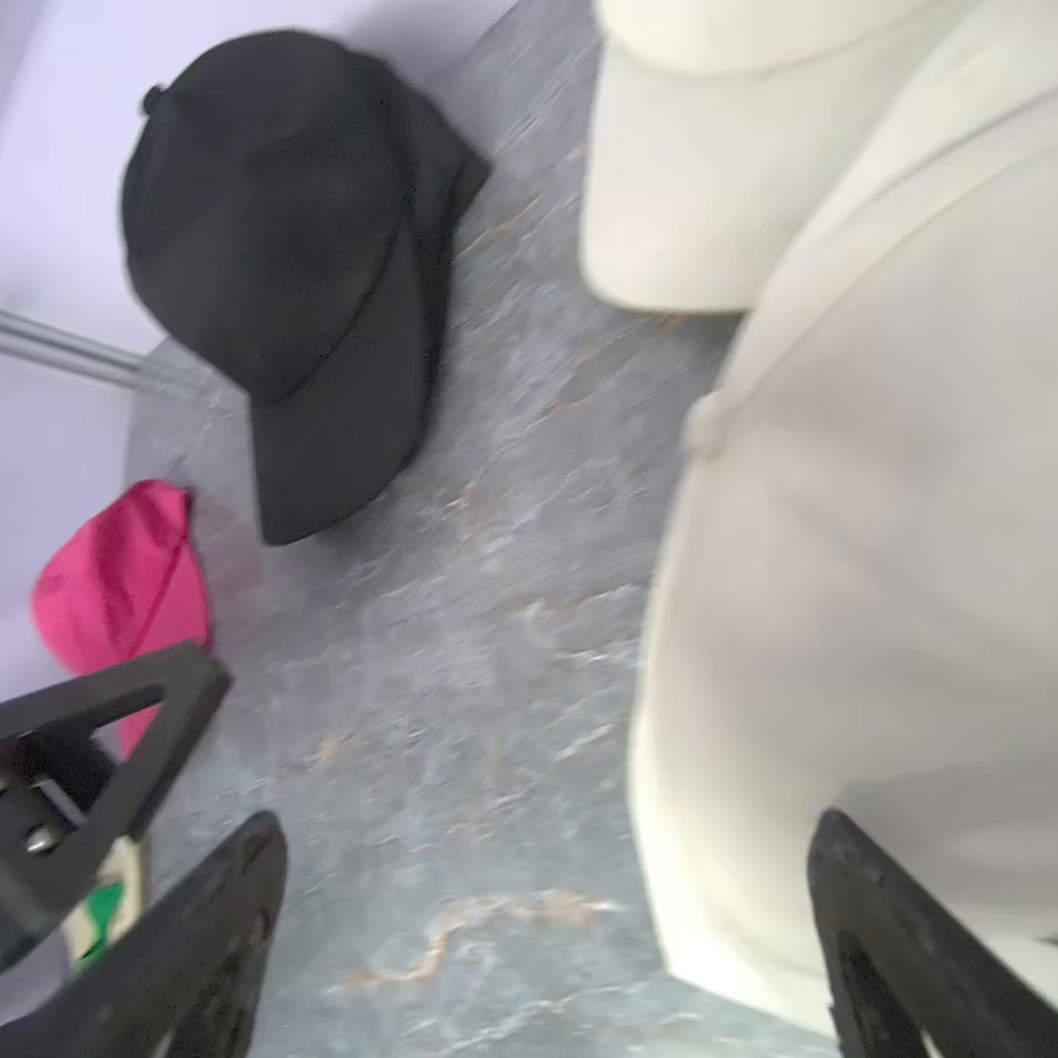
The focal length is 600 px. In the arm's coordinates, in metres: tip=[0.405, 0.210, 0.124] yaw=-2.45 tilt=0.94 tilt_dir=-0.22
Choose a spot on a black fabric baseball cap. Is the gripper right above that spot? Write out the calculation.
Black fabric baseball cap: at (302, 181)
Going straight down, the gripper lands at: (781, 765)
Error right in the image ≈ -0.162 m
Error up in the image ≈ 0.221 m
Image right, in the arm's axes = (cos(yaw), sin(yaw)) = (cos(-2.45), sin(-2.45)) = (-0.770, -0.638)
Image up, in the arm's axes = (-sin(yaw), cos(yaw)) = (0.638, -0.770)
Move = error right × image right + error up × image up = -0.162 × (-0.770, -0.638) + 0.221 × (0.638, -0.770) = (0.266, -0.067) m
New position = tip + move = (0.405, 0.210) + (0.266, -0.067) = (0.671, 0.143) m
Length of the move = √(0.266² + (-0.067)²) = 0.274 m
Lined up (within 0.02 m)? 0.274 ≥ 0.02, so no
